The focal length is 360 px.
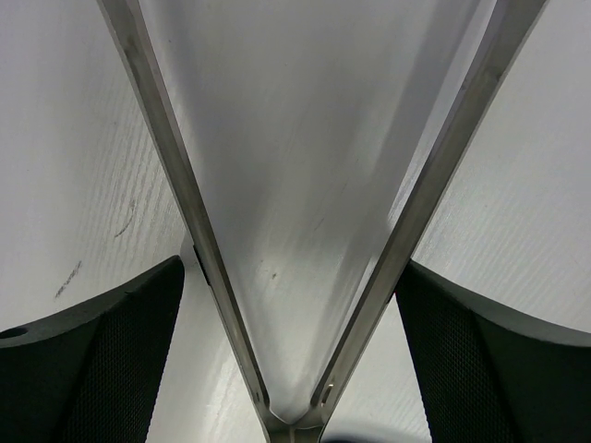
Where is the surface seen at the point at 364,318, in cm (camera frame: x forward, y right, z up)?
(16.7, 3.1, -4.4)

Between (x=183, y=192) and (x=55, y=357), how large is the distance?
0.08 meters

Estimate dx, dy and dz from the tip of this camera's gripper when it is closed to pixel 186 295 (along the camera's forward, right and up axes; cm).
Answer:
(0.9, -4.5, -1.3)

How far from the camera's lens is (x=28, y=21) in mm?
115

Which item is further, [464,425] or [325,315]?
[325,315]

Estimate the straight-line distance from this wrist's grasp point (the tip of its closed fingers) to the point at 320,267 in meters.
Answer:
0.01

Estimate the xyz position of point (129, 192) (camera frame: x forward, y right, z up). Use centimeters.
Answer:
(13.8, -6.4, 1.2)

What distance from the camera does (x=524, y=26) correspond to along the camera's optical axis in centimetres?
12.1

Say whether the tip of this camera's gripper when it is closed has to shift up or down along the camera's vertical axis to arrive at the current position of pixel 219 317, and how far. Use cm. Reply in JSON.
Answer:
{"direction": "down", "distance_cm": 2.4}

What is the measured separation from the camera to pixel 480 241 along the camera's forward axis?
153 mm

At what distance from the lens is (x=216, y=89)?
125mm

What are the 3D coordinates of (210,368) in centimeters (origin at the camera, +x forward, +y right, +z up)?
(17.6, -4.2, -7.1)

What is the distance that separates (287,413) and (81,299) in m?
0.12

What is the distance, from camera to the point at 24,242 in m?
0.14

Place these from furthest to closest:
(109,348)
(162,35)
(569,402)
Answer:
(162,35) > (109,348) > (569,402)

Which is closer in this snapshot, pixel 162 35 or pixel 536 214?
pixel 162 35

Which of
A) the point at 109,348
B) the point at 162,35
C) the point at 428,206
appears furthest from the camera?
the point at 428,206

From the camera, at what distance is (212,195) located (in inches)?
5.52

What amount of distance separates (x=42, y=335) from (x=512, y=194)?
0.16 metres

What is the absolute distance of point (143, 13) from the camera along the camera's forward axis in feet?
0.38

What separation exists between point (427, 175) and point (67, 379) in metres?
0.13

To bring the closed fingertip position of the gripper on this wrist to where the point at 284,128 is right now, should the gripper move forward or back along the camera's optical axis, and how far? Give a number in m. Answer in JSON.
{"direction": "back", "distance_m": 0.018}

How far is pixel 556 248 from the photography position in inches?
6.14

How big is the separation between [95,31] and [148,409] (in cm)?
12.3

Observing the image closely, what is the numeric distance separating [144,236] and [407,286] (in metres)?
0.10

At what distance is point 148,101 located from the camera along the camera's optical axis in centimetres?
12.5

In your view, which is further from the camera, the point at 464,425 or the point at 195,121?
the point at 195,121
